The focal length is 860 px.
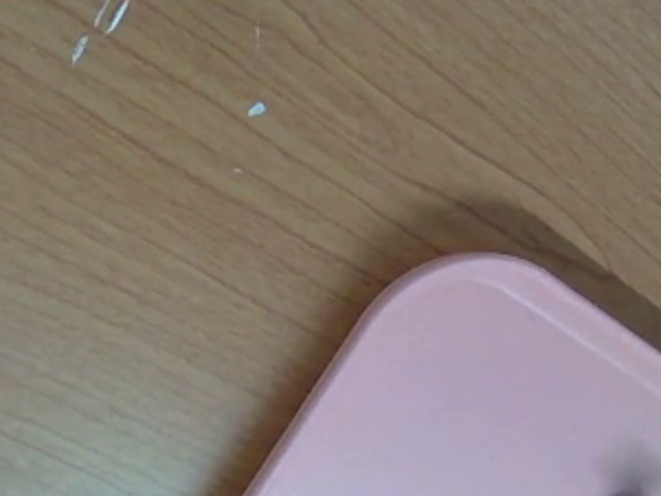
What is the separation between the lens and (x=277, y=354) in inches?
8.53

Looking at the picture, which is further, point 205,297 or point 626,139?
point 626,139

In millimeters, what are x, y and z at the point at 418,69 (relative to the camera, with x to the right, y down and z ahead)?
(21, -42, 210)

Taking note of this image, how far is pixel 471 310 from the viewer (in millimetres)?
226

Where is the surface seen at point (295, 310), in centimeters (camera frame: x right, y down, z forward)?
(-0.9, 1.6, 21.5)

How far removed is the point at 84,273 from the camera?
0.653ft

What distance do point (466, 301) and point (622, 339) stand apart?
4.4 cm

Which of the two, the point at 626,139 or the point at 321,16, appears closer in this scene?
the point at 321,16

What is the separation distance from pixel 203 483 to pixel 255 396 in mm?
28

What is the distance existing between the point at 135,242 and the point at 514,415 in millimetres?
114

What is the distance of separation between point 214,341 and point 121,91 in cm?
6.3

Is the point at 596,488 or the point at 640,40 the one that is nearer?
the point at 640,40

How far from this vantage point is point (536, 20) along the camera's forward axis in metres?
0.215

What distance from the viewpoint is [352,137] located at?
0.209 metres

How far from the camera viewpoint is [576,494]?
25.0 centimetres

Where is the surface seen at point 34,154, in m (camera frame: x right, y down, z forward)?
(-0.065, -0.020, 0.190)

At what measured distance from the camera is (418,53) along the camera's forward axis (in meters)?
0.209

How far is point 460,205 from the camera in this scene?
221mm

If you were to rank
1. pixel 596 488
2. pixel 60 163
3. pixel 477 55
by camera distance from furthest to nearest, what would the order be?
pixel 596 488 → pixel 477 55 → pixel 60 163

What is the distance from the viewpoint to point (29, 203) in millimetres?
192

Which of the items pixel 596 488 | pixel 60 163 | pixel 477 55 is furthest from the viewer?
pixel 596 488

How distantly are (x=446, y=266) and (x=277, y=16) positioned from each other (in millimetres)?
70

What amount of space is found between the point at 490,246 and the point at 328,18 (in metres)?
0.071
